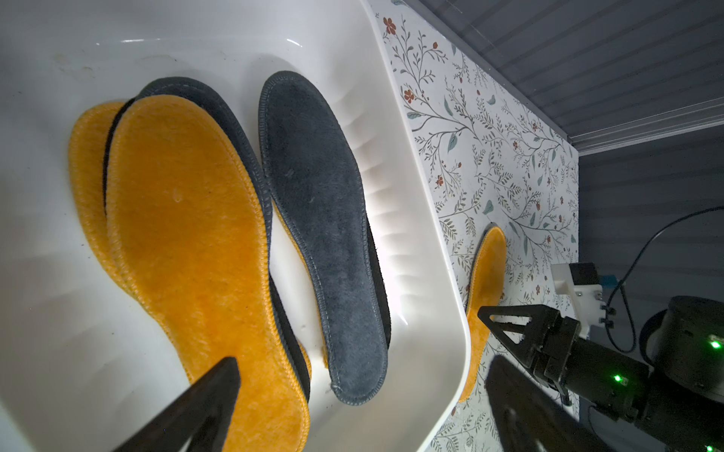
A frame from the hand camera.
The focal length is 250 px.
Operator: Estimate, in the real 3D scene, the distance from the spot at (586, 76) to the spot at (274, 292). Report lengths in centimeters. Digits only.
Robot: 61.4
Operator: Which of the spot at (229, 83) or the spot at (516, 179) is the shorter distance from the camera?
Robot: spot at (229, 83)
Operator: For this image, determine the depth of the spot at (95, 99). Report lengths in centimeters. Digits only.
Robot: 15.8
